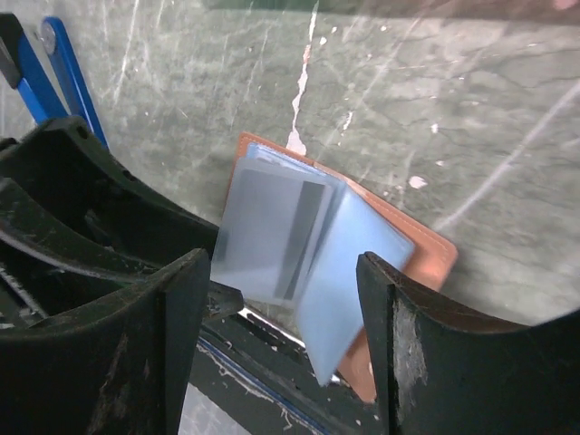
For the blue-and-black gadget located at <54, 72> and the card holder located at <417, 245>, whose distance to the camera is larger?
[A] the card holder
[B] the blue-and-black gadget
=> B
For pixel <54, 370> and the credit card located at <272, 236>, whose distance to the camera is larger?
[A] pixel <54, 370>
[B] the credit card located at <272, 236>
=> B
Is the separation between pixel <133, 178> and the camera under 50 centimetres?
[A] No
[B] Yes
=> B
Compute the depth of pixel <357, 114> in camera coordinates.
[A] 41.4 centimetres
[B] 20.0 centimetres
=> B
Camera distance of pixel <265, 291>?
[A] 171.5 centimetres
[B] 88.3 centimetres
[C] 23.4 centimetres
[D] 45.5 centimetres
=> C
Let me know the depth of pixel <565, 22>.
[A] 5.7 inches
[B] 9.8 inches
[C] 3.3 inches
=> A
